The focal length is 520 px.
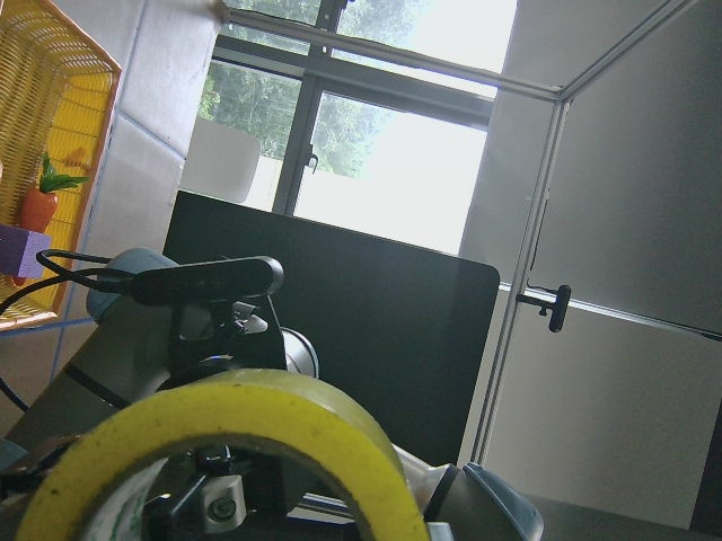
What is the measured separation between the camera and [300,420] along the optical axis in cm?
15.8

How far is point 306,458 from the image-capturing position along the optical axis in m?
0.16

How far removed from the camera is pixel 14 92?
66.2 cm

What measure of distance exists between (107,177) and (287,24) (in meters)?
0.62

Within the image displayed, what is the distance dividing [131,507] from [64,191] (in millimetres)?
722

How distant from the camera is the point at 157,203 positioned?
4.084 feet

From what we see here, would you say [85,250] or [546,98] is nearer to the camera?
[85,250]

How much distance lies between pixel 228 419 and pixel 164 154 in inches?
46.22

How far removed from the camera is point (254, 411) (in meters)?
0.16

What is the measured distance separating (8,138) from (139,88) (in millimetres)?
392

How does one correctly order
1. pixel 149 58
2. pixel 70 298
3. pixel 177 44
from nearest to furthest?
pixel 70 298 → pixel 149 58 → pixel 177 44

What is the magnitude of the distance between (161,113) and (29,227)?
0.50 meters

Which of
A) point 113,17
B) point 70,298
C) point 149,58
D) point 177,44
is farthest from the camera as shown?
point 177,44

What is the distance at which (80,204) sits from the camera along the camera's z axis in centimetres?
79.3

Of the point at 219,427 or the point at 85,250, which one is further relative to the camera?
the point at 85,250

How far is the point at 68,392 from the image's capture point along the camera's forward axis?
1.361 ft

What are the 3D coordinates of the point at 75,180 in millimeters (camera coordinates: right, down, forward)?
(-414, -134, 757)

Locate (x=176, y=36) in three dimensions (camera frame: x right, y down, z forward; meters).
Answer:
(-0.394, -0.506, 1.117)

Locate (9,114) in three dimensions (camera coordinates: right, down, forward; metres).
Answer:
(-0.448, -0.203, 0.665)

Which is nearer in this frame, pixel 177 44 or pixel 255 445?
pixel 255 445

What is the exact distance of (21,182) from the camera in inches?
28.41

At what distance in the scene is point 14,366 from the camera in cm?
82.0

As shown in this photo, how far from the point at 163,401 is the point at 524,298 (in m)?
1.23
